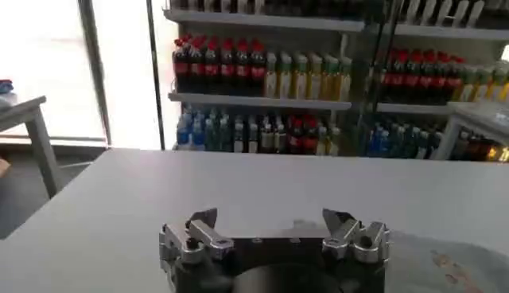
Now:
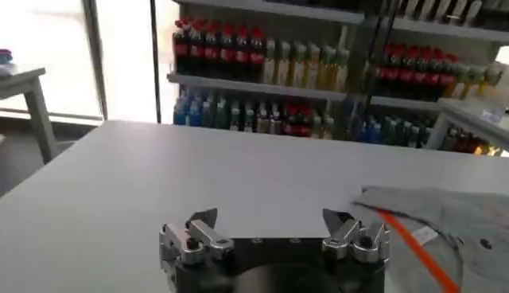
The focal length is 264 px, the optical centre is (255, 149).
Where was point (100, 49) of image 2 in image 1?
[102, 72]
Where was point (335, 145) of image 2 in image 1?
[348, 161]
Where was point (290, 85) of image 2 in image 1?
[293, 97]
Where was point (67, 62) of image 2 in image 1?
[70, 86]
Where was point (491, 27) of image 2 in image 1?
[496, 27]
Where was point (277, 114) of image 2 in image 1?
[281, 127]
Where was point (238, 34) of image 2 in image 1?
[237, 49]
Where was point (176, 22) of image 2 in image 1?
[176, 41]
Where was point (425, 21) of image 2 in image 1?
[427, 26]
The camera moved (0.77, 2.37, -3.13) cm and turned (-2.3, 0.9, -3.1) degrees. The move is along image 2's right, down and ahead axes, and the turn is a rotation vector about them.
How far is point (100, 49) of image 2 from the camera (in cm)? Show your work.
Same point in image 1: (102, 72)
Lens distortion: small
Without the rotation = (102, 72) rotated by (2.3, -0.9, 3.1) degrees = (99, 51)
Parallax in y = 51 − 49 = 2 px, too small to triangulate
Depth ≈ 180.7 cm
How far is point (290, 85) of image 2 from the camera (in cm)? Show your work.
Same point in image 1: (293, 97)
Lens distortion: small
Without the rotation = (293, 97) rotated by (2.3, -0.9, 3.1) degrees = (292, 88)
Parallax in y = 88 − 85 = 3 px, too small to triangulate
Depth ≈ 131.4 cm
